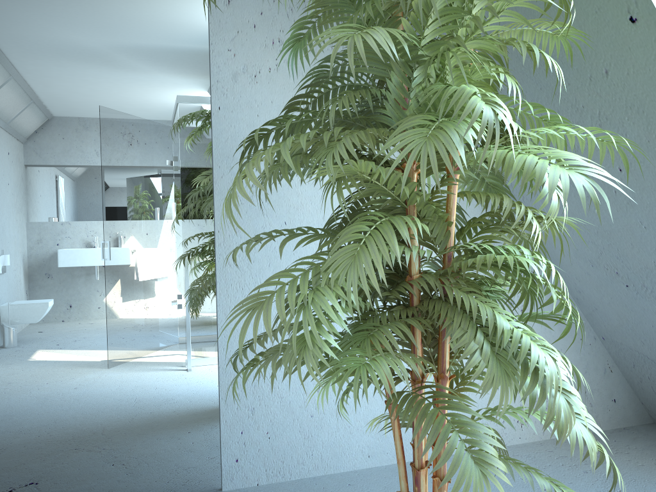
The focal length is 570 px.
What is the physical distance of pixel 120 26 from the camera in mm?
2161

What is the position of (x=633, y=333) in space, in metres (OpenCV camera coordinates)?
(1.39, 0.40, 2.58)

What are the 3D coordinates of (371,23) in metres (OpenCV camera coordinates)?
(0.10, -0.50, 1.29)

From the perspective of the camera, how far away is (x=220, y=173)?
7.45ft

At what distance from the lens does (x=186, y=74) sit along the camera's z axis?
2.24 metres

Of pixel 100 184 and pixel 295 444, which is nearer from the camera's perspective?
pixel 100 184

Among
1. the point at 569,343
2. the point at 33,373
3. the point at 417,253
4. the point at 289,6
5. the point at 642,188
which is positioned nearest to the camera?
the point at 417,253

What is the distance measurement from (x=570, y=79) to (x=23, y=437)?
2.31 metres

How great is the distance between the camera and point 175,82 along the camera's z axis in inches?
87.7

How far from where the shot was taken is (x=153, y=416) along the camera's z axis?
2.22 metres

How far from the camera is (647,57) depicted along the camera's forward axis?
5.30ft

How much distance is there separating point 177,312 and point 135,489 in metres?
0.70

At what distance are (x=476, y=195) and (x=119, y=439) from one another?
1.67m

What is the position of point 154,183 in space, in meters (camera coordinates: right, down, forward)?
(-0.67, -0.24, 2.21)

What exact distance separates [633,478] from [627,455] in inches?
10.2

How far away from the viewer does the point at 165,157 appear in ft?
7.28

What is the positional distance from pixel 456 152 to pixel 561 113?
4.22 feet

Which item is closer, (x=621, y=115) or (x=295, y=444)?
(x=621, y=115)

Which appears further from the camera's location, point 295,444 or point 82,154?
point 295,444

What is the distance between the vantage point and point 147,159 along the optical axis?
2.20 m

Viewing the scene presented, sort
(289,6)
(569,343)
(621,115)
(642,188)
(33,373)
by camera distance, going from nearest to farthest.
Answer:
(621,115)
(642,188)
(33,373)
(289,6)
(569,343)

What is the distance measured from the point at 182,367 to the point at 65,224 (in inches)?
27.8

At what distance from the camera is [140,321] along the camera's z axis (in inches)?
86.7
